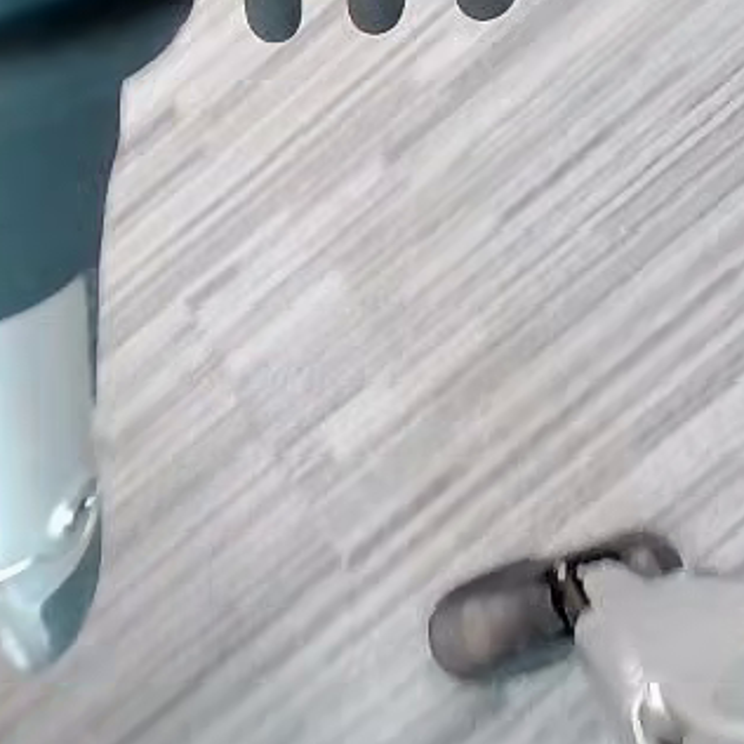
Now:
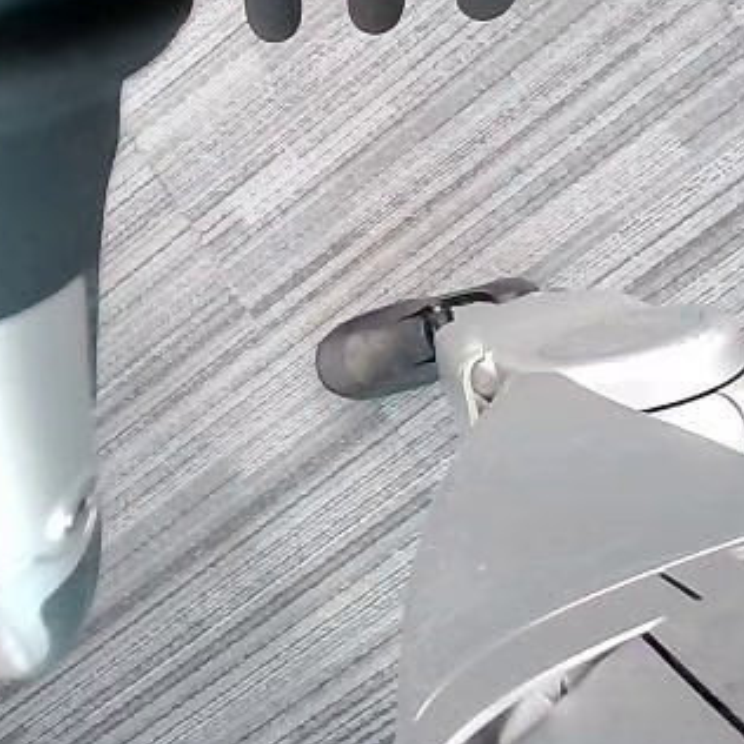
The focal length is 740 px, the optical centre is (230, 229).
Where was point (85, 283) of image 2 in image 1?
on the gripper
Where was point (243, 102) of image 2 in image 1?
[330, 325]
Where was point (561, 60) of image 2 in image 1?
[658, 284]
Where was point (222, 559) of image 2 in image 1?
out of view
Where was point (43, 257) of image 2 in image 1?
on the gripper
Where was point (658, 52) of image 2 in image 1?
out of view
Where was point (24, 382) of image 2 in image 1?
on the gripper
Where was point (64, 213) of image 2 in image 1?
on the gripper
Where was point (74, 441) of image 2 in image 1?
on the gripper
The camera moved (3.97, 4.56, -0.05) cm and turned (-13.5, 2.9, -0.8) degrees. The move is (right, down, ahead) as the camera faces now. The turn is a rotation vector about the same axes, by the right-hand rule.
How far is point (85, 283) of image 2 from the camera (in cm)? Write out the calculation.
Match in image 1: it moves with the camera, so can't triangulate
Estimated depth ≈ 7.9 cm
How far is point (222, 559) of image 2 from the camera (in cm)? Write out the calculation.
Match in image 1: out of view, so can't triangulate
Estimated depth ≈ 61.3 cm
